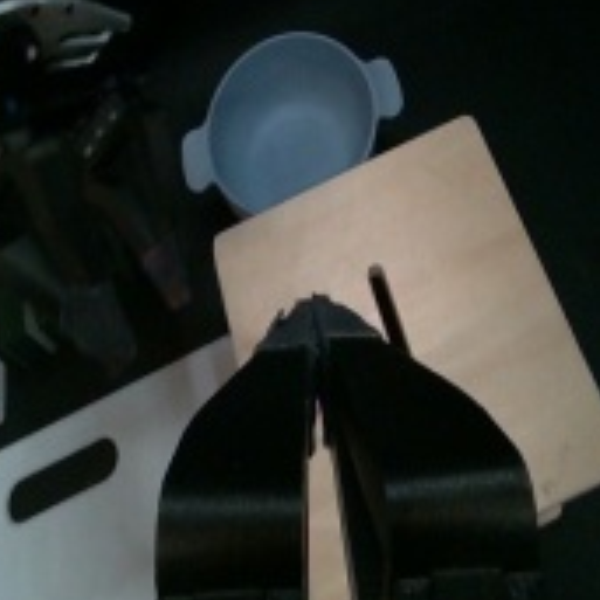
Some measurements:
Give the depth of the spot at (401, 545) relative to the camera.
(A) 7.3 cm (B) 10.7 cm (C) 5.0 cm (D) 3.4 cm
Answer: (A)
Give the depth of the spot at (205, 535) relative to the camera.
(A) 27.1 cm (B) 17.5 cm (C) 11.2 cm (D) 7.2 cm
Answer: (D)
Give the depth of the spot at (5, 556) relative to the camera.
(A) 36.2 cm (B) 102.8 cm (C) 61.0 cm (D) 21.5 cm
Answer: (A)
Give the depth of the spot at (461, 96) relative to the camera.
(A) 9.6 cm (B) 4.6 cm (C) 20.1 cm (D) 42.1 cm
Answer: (D)
